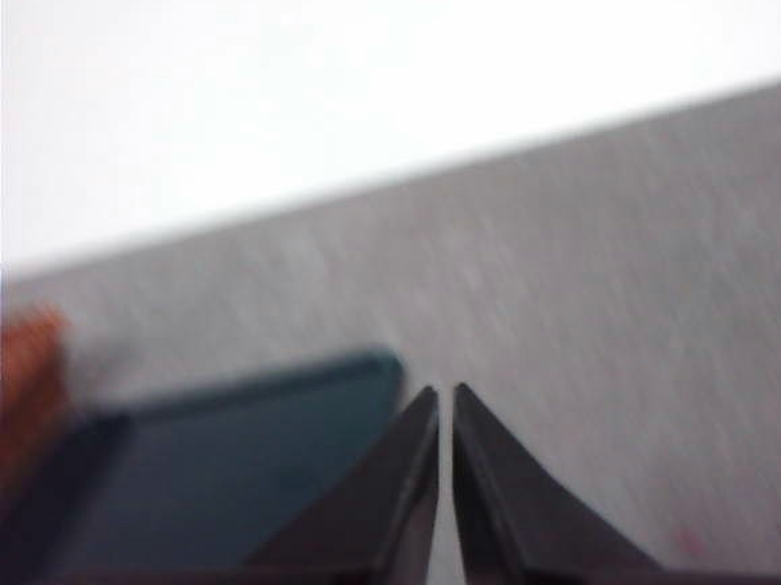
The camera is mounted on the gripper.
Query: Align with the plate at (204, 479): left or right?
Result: Left for the plate at (204, 479).
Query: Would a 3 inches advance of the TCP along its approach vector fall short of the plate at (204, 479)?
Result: Yes
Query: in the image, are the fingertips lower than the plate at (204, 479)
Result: No.
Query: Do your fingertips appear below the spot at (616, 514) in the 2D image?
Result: No.
